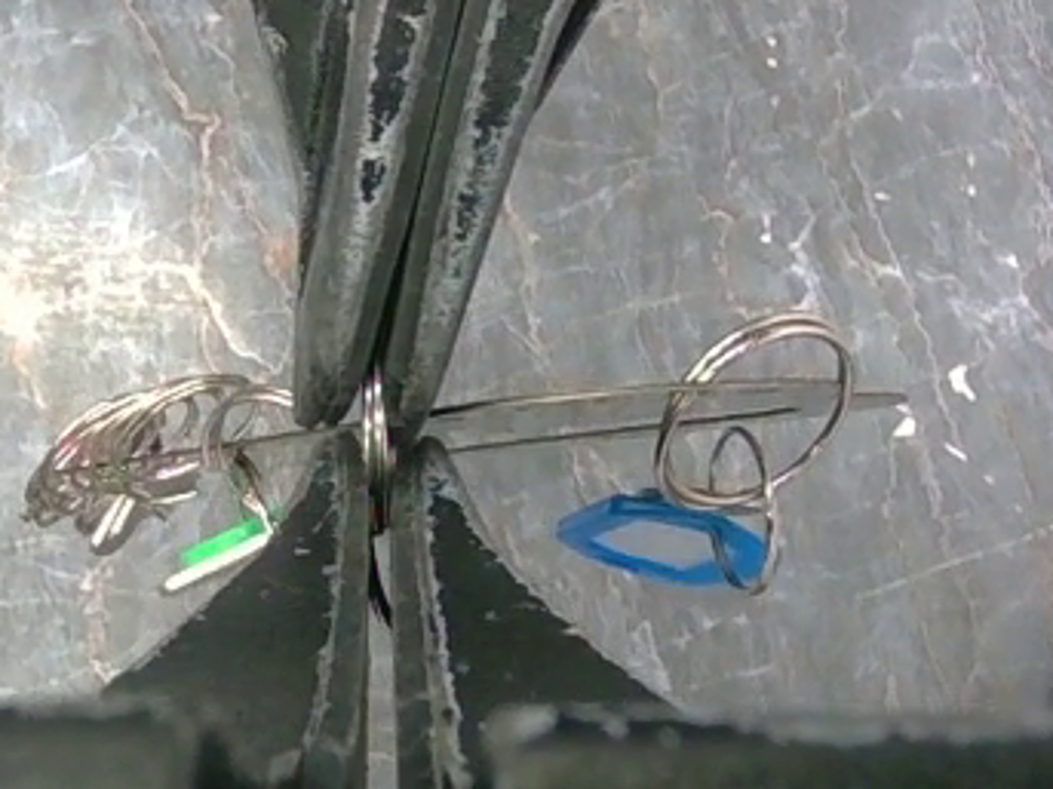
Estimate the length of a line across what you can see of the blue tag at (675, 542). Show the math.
Physical size ~ 5.8 cm
Opposite edges: (577, 513), (762, 569)
Size in the image = sqrt((762 - 577)**2 + (569 - 513)**2) = 193 px
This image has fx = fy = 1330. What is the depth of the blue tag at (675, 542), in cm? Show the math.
Depth = focal length * physical size / size in the image = 1330 * 5.8 / 193 = 40.0 cm
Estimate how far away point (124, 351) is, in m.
0.380
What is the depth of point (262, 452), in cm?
38.0
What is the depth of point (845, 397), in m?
0.403
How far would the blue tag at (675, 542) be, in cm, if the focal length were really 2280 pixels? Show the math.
Depth = focal length * physical size / size in the image = 2280 * 5.8 / 193 = 68.5 cm
